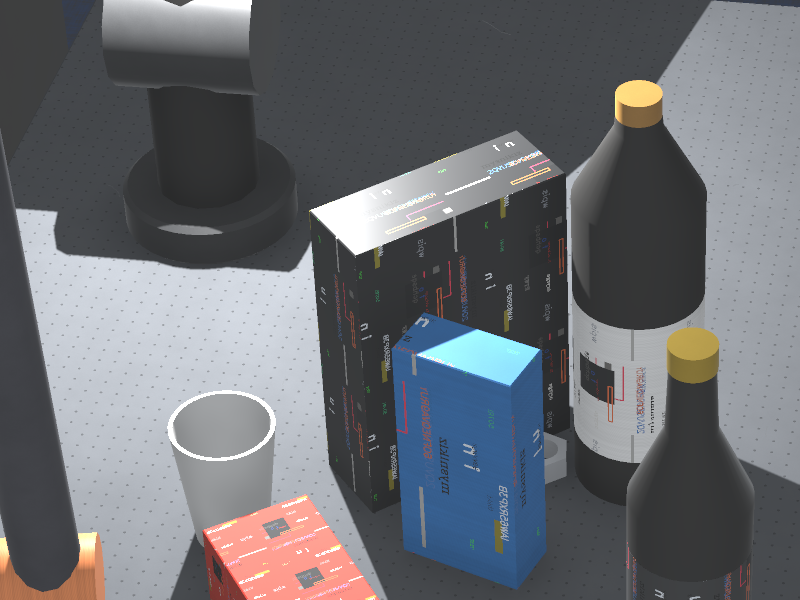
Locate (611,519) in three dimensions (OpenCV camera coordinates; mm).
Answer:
(144, 149, 2110)

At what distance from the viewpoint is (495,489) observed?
6.603ft

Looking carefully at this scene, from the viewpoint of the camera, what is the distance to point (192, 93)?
2.287 m

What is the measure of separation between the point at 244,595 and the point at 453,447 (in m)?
0.166

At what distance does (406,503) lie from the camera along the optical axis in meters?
2.066

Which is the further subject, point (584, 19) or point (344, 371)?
point (584, 19)

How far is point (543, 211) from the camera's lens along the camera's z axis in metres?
2.056

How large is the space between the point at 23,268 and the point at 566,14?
38.15 inches

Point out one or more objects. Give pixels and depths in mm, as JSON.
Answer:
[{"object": "bottle", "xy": [690, 491], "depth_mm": 1812}]

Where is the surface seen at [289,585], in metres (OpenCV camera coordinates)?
(-0.070, 0.182, 1.978)

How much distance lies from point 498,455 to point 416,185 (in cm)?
19.0

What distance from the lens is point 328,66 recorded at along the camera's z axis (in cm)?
255.8

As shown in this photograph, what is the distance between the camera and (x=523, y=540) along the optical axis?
6.705ft

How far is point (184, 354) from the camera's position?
2.271 meters

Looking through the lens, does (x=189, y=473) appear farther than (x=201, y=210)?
No

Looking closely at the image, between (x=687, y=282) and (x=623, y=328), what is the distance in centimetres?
5.2

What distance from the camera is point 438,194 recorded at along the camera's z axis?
203.6cm

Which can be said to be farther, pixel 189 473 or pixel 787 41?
pixel 787 41
